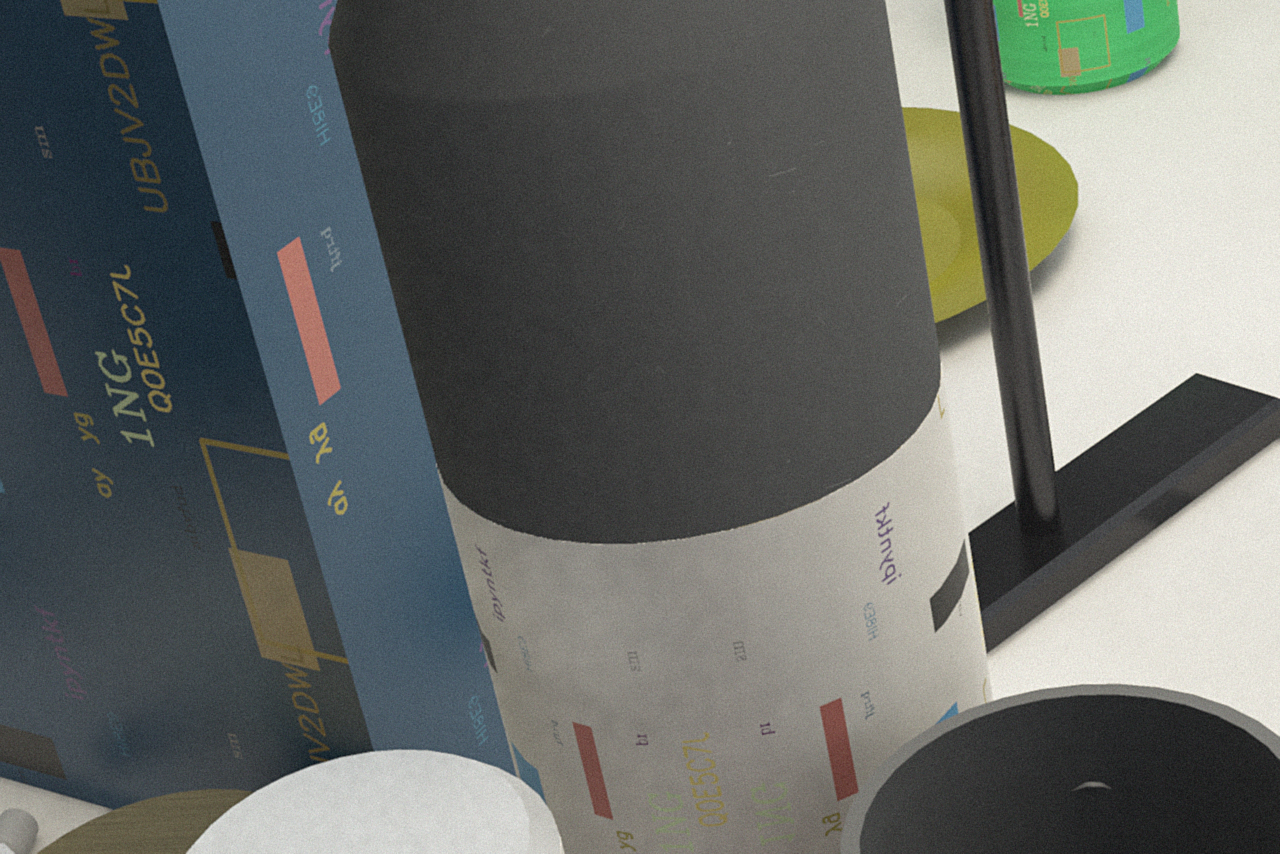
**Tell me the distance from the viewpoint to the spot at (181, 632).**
62.6 cm

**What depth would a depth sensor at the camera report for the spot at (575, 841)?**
49.0 cm

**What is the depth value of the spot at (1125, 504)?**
69.3 cm

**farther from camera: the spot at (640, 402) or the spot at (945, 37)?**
the spot at (945, 37)

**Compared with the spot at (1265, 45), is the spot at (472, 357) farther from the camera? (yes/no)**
no

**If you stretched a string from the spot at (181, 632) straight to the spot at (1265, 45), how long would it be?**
47.9 cm

